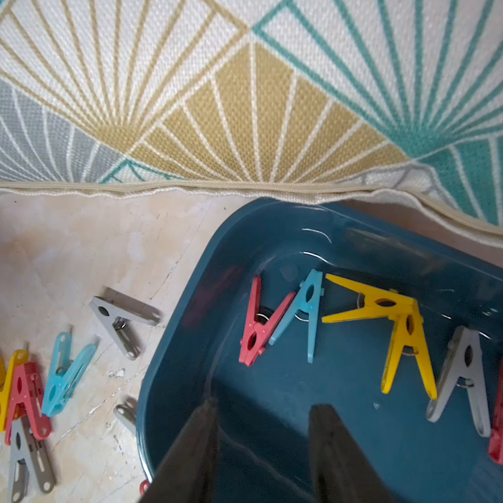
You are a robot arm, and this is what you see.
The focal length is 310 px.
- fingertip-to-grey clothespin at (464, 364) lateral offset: right 4.7 inches
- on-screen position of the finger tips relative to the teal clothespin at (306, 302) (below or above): below
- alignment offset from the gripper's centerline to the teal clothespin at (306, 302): right 1.2 inches, down 1.1 inches
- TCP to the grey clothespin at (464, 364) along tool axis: 2.9 inches
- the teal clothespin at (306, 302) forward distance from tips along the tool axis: 4.3 inches
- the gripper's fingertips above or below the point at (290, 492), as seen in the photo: above
